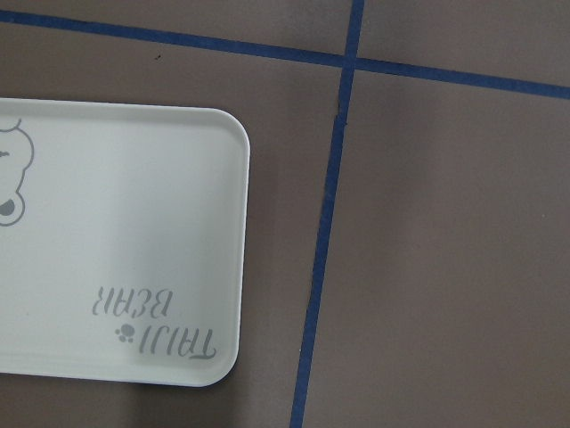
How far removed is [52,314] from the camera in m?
0.34

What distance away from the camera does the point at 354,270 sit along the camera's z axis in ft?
1.12

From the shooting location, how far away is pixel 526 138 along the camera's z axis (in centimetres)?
34.2

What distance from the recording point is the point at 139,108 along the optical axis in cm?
34.1

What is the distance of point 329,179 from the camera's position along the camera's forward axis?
1.125 ft

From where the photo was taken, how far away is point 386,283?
34.2 centimetres

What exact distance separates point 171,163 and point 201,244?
72 mm

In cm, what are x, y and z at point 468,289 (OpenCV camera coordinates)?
(15.1, 6.4, 34.1)

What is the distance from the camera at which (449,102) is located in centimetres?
34.3

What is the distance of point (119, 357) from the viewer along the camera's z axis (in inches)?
13.44

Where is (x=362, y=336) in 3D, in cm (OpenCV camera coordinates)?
(6.3, 10.3, 34.1)

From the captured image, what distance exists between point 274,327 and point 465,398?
16.8cm

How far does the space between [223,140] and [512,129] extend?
24.0cm

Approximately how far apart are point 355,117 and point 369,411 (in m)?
0.24

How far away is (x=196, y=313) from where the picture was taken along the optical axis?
342 mm

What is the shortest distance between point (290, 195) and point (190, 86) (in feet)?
0.41

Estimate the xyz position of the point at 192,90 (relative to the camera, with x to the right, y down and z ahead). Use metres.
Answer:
(-0.078, -0.102, 0.345)

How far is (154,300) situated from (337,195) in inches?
6.92
